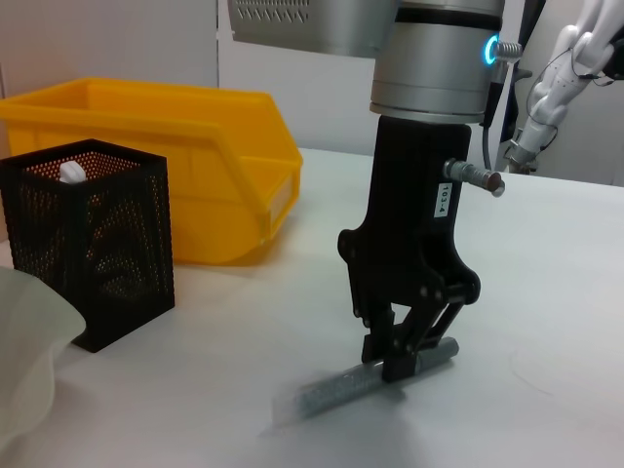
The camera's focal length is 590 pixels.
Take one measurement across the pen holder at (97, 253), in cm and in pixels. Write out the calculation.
Actual size ≈ 13.7 cm
Edges: (77, 143), (112, 342)
Size in the image = √((112 − 77)² + (342 − 143)²) = 202 px
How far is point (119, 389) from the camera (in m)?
0.340
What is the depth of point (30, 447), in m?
0.296
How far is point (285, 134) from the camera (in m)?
0.551
